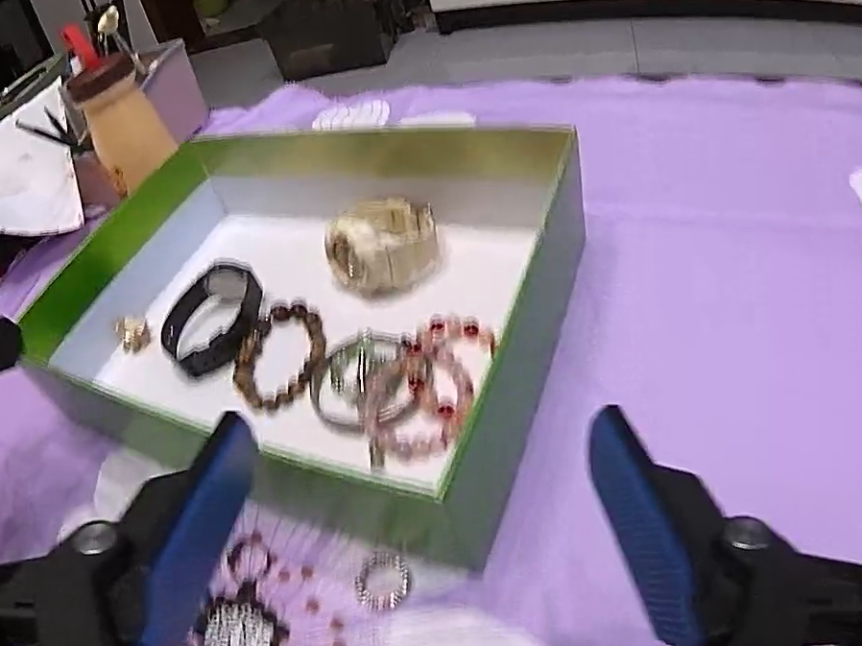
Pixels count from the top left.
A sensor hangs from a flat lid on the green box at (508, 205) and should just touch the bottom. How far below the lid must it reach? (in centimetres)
Approx. 7.3 cm
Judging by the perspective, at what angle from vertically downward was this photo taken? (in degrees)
Approx. 44°
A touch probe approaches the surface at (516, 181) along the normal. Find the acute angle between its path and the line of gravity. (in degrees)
Approx. 87°
